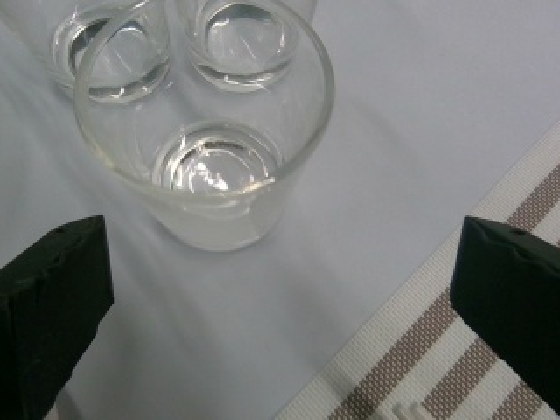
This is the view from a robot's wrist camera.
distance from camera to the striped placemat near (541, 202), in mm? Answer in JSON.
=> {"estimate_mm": 198}
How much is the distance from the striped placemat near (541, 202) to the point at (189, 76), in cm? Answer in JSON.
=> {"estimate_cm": 19.2}
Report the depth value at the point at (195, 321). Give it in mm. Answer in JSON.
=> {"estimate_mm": 166}
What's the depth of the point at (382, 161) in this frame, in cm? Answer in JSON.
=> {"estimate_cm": 19.9}
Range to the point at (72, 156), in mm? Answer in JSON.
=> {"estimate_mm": 186}
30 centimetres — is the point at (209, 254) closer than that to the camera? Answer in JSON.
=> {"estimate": true}
